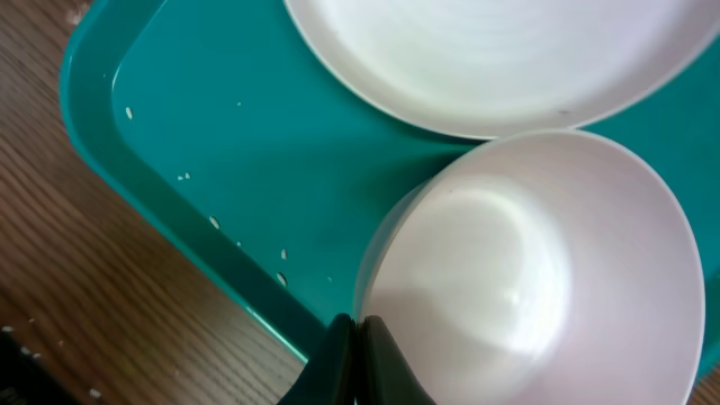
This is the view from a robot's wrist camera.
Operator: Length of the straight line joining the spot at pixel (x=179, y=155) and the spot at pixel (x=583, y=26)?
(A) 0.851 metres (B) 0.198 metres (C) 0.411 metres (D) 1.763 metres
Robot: B
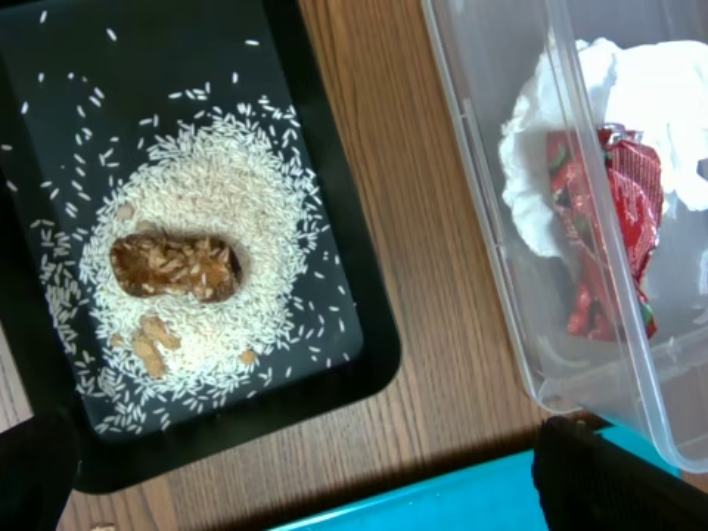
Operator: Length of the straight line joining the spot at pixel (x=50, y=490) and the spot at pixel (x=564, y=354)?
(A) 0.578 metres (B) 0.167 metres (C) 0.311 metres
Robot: C
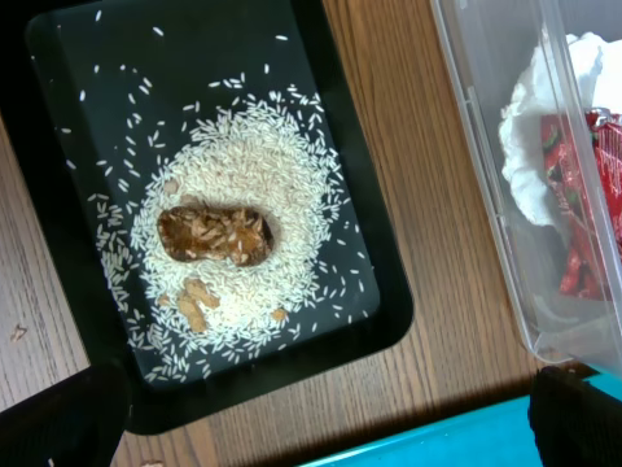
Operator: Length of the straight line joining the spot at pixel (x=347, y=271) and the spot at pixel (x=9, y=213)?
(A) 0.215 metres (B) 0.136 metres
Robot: A
